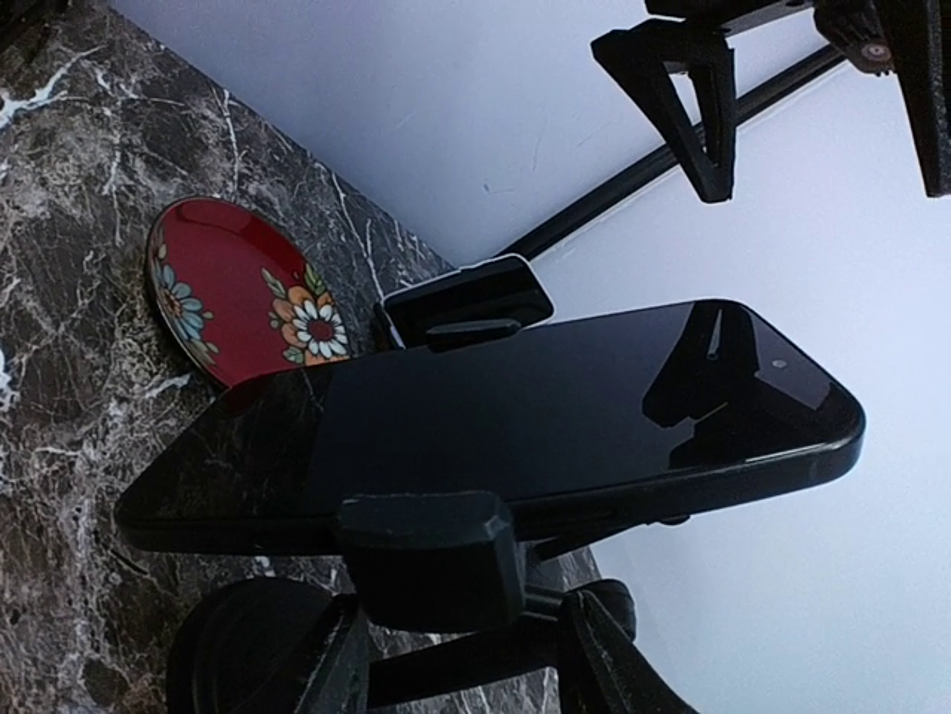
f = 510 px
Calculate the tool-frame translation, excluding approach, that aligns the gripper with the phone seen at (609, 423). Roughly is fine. 0.02 metres right, 0.04 metres up
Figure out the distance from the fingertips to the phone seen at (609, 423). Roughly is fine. approx. 0.05 metres
